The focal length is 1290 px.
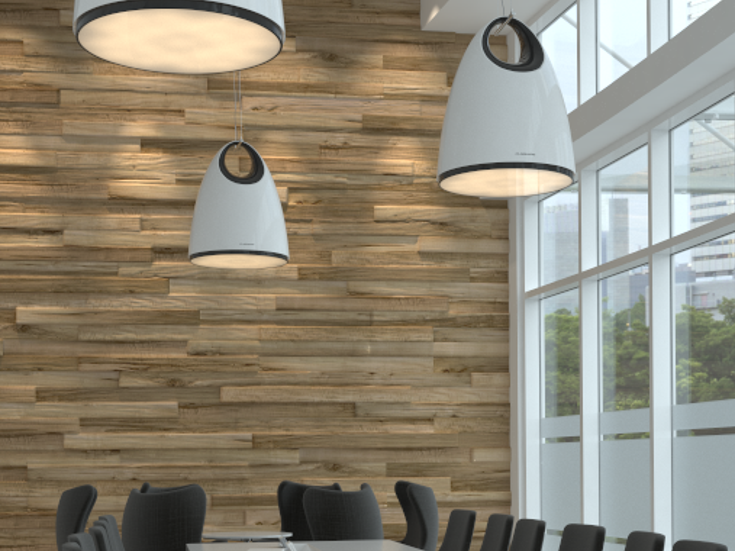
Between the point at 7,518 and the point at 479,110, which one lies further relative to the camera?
the point at 7,518

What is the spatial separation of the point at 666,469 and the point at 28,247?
23.5 feet

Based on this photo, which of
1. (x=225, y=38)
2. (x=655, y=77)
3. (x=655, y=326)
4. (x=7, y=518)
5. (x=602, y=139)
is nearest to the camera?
(x=225, y=38)

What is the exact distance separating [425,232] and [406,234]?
215 mm

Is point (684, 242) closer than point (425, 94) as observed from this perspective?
Yes

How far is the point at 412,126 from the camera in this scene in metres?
14.8

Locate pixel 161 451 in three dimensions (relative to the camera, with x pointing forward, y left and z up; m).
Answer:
(13.91, 2.24, -1.91)

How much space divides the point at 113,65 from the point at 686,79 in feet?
22.0

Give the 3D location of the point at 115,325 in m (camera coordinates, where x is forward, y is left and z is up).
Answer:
(14.04, 2.73, -0.55)

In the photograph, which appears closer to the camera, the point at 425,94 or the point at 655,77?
the point at 655,77

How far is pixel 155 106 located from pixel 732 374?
724 cm

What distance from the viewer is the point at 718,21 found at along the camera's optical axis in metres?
9.52

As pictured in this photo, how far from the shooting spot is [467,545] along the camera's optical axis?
884 cm

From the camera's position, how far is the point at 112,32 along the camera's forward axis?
5507 mm

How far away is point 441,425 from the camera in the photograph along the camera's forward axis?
14.3 m

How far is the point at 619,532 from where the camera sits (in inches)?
476

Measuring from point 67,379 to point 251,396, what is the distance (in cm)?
198

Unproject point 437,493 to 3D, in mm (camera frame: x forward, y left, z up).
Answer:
(14203, -778, -2428)

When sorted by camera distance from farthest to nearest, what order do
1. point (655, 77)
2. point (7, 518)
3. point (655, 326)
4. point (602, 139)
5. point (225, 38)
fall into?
point (7, 518)
point (602, 139)
point (655, 326)
point (655, 77)
point (225, 38)

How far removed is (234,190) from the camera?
1116 cm

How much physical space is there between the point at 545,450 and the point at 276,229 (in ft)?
14.8

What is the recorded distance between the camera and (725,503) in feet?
33.1

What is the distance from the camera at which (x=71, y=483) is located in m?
13.7
